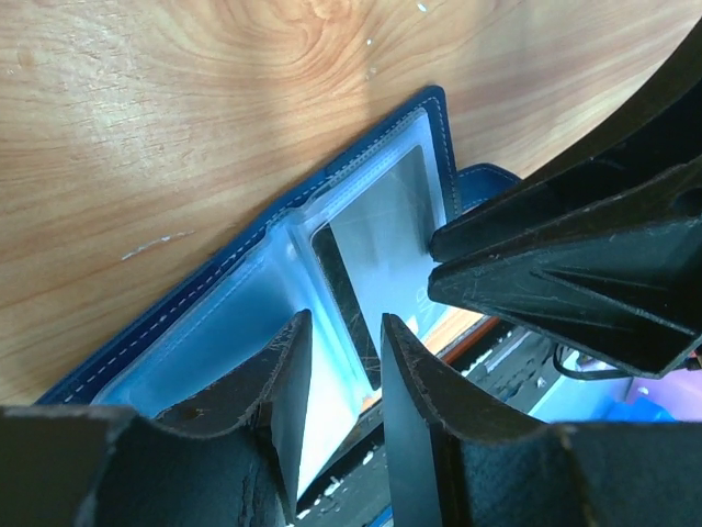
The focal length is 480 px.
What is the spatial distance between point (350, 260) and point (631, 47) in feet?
0.779

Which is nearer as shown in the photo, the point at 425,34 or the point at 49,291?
the point at 49,291

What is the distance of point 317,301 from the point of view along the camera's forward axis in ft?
0.498

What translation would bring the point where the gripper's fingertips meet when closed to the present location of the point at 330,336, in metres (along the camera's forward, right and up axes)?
(0.011, -0.005, -0.006)

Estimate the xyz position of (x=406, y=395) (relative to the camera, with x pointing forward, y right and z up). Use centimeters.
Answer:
(8.6, 1.0, -2.4)

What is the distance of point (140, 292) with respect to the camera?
0.120 m

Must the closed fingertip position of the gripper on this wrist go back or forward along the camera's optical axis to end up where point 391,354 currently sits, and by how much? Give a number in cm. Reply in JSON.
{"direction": "back", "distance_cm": 3.8}

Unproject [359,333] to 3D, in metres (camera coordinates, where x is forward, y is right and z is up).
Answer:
(0.169, 0.003, -0.025)

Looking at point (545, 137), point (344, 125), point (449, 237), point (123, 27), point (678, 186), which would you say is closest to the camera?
point (123, 27)

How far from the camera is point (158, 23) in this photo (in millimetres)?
101

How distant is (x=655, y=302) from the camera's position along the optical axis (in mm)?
142

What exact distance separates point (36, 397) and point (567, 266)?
14.7 cm

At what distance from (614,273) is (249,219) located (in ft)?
0.361

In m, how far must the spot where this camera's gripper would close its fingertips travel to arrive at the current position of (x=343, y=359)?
0.025

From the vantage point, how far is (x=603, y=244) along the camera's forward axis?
5.17 inches

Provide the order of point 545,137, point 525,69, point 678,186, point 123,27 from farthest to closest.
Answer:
point 545,137 → point 525,69 → point 678,186 → point 123,27

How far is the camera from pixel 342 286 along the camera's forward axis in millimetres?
156

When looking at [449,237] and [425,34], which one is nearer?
[425,34]

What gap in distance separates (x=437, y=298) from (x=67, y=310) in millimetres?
109

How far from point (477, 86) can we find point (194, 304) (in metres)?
0.136

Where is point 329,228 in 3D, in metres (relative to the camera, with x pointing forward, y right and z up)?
(0.144, -0.007, 0.010)

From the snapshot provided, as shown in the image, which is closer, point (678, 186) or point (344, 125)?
point (678, 186)

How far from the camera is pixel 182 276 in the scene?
0.416 ft

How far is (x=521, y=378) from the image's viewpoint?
34.9 cm

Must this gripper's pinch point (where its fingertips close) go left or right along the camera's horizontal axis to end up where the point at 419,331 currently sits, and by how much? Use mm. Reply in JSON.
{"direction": "right", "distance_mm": 31}

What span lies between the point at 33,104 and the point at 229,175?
1.81 inches

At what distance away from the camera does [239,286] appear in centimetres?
13.2
